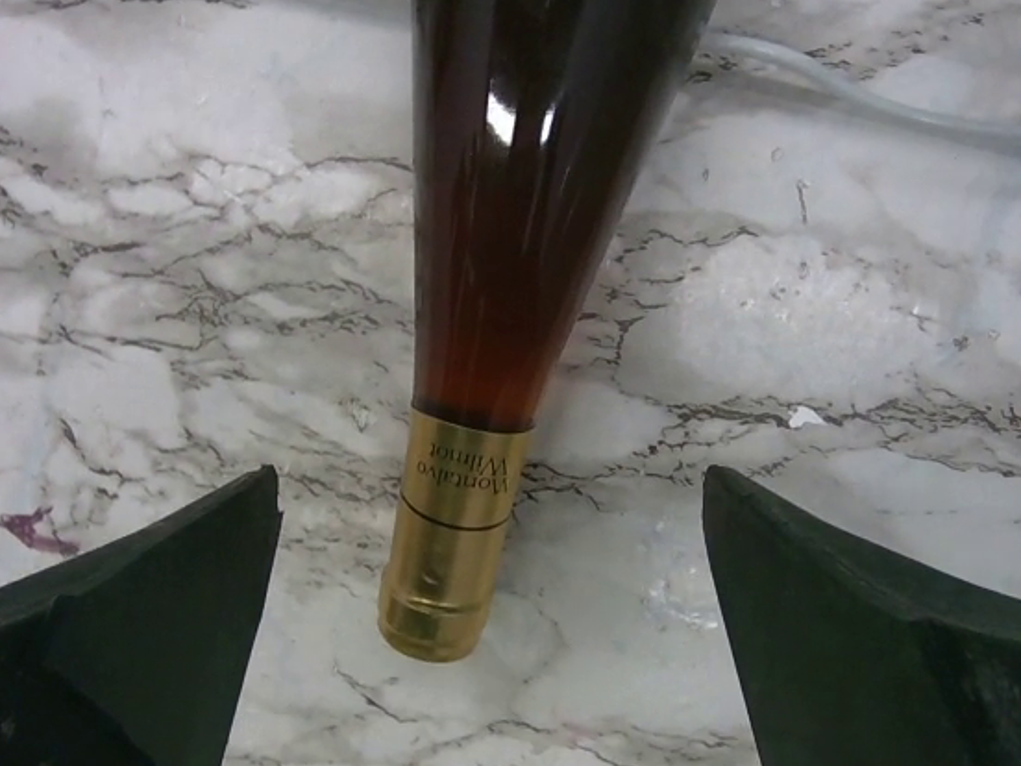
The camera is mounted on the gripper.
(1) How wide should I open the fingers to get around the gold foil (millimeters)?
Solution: 26
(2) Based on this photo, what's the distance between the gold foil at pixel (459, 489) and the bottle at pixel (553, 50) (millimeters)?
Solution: 94
